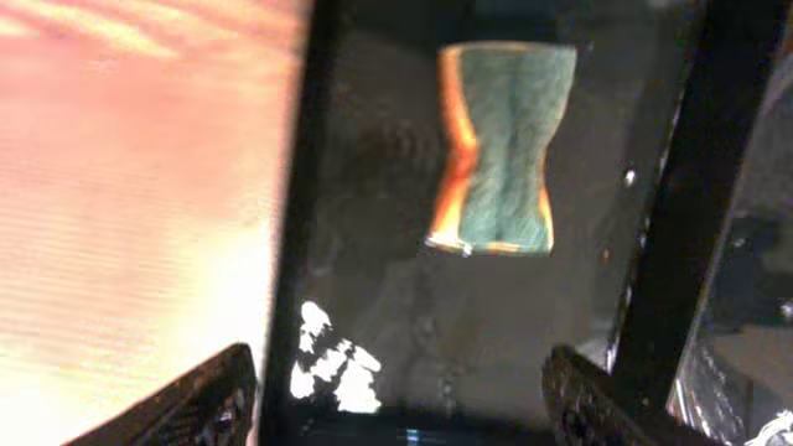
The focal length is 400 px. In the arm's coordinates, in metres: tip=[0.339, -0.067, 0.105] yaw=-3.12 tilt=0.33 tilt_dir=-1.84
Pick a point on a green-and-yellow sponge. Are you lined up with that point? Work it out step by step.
Green-and-yellow sponge: at (502, 149)
Spot straight below the gripper: (377, 261)
Error right in the image ≈ 0.050 m
Error up in the image ≈ 0.055 m
Image right, in the arm's axes = (cos(yaw), sin(yaw)) = (cos(-3.12), sin(-3.12)) = (-1.000, -0.022)
Image up, in the arm's axes = (-sin(yaw), cos(yaw)) = (0.022, -1.000)
Move = error right · image right + error up · image up = 0.050 · (-1.000, -0.022) + 0.055 · (0.022, -1.000) = (-0.049, -0.056) m
New position = tip + move = (0.339, -0.067) + (-0.049, -0.056) = (0.290, -0.123) m
Length of the move = √((-0.049)² + (-0.056)²) = 0.074 m
Lined up (within 0.02 m)? 0.074 ≥ 0.02, so no
